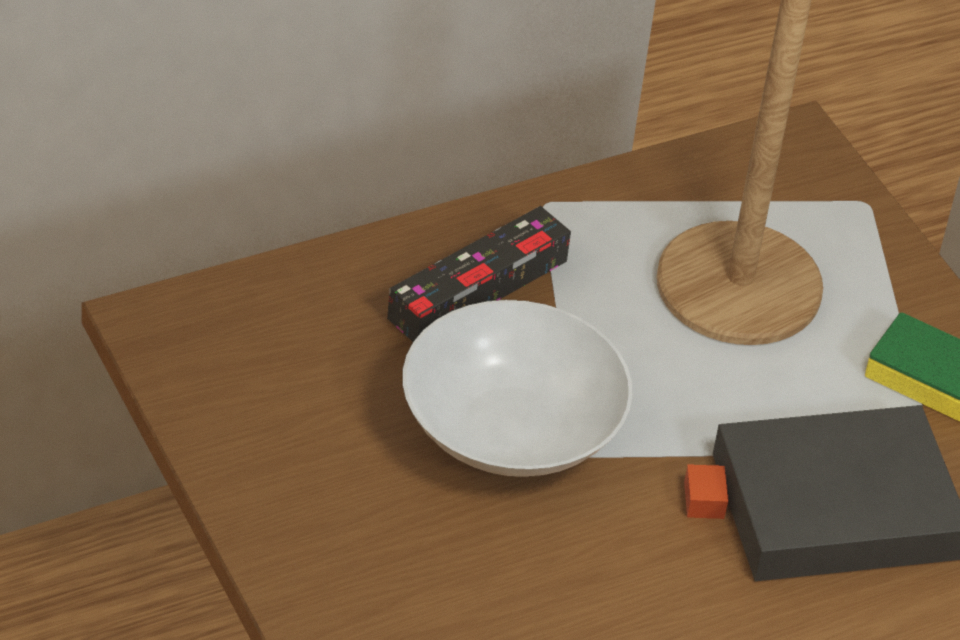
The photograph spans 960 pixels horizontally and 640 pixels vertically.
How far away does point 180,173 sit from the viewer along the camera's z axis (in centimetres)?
298.1

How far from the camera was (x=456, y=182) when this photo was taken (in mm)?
3174

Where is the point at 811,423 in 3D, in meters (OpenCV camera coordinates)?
(0.271, 0.085, 2.498)

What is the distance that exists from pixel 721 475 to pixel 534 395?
0.581ft

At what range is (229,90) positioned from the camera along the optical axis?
2.932 meters

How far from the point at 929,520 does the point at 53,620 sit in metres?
1.091

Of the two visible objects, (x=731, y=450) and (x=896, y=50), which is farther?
(x=896, y=50)

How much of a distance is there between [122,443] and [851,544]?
3.448ft

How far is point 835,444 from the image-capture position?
8.150 feet

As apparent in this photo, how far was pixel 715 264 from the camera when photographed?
265.6cm

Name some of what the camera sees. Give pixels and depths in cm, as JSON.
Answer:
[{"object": "box", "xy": [839, 492], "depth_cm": 244.8}]

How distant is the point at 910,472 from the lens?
2469 mm

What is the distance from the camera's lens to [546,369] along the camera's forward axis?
8.377 feet

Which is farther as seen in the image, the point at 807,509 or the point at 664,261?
the point at 664,261

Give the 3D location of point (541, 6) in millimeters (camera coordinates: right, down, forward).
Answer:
(61, -313, 3048)

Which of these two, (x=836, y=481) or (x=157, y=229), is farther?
(x=157, y=229)

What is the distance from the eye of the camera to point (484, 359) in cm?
255.2

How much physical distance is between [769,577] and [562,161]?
896 mm
